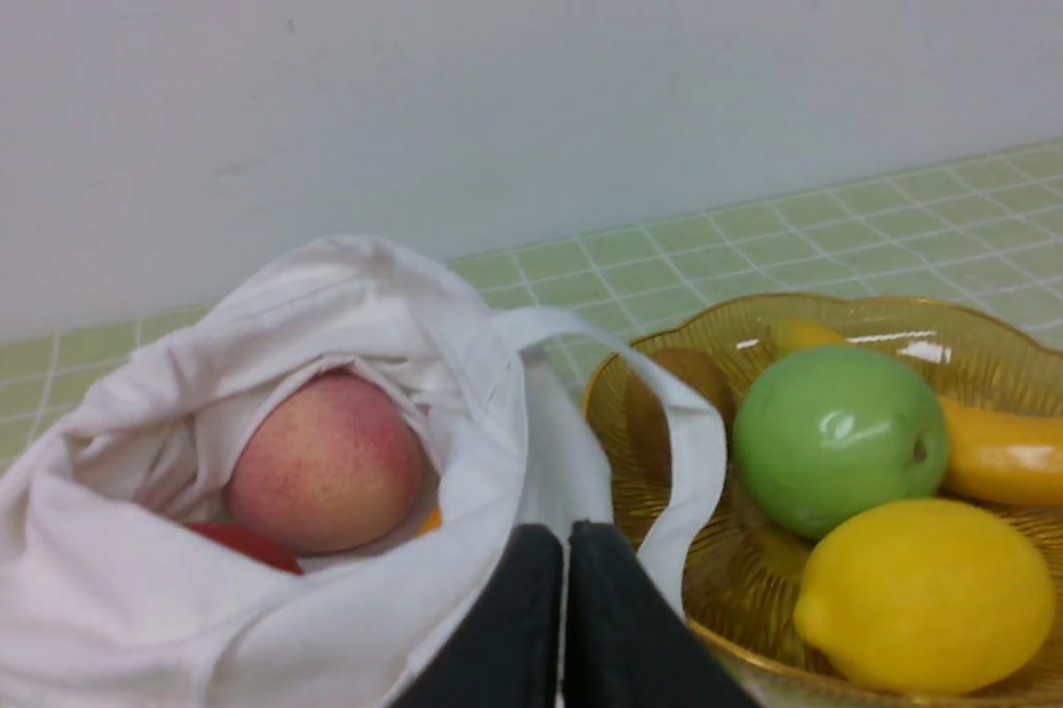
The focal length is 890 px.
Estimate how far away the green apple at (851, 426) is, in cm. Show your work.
Actual size ≈ 8.0 cm
Opposite edges: (738, 471), (936, 394)
Apparent size = √((936 - 738)² + (471 - 394)²) = 212 px
Depth = focal length × actual size / apparent size = 890 × 8.0 / 212 = 33.6 cm
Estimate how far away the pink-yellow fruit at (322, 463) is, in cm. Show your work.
Actual size ≈ 6.9 cm
Opposite edges: (259, 427), (410, 515)
Apparent size = √((410 - 259)² + (515 - 427)²) = 175 px
Depth = focal length × actual size / apparent size = 890 × 6.9 / 175 = 35.1 cm
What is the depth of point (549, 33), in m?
0.55
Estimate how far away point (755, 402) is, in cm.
35.6
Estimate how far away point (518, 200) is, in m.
0.60
